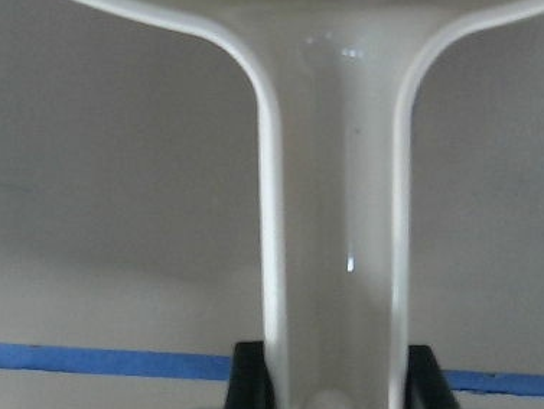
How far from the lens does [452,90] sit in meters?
0.198

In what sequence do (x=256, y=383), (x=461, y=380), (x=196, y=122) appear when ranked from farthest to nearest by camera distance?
(x=461, y=380)
(x=196, y=122)
(x=256, y=383)

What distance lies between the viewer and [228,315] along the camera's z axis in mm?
210

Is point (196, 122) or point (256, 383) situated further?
point (196, 122)

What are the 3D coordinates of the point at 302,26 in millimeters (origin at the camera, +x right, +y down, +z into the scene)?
(6, -36, 138)

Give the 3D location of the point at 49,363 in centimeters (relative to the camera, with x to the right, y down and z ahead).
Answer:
(-7.1, 5.0, 21.1)

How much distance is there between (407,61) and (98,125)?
99mm

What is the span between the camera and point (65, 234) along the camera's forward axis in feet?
0.663

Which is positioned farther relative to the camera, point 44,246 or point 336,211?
point 44,246

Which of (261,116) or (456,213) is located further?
(456,213)

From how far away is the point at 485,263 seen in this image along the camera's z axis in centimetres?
21.1

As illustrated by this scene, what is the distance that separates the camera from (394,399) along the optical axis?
13.5 cm

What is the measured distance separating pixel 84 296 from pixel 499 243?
131 millimetres

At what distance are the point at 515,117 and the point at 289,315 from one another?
0.106 meters

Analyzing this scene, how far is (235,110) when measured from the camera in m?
0.196

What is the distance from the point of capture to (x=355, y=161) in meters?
0.141

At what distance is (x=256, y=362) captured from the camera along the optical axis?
5.36 inches

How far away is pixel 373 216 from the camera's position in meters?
0.139

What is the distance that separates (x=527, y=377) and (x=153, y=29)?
0.536ft

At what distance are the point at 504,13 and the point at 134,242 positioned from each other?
12.3 centimetres

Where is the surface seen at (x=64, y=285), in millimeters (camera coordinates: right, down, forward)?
(-64, 25, 206)

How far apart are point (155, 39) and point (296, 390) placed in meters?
0.106

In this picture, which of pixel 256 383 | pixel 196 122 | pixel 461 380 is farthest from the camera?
pixel 461 380
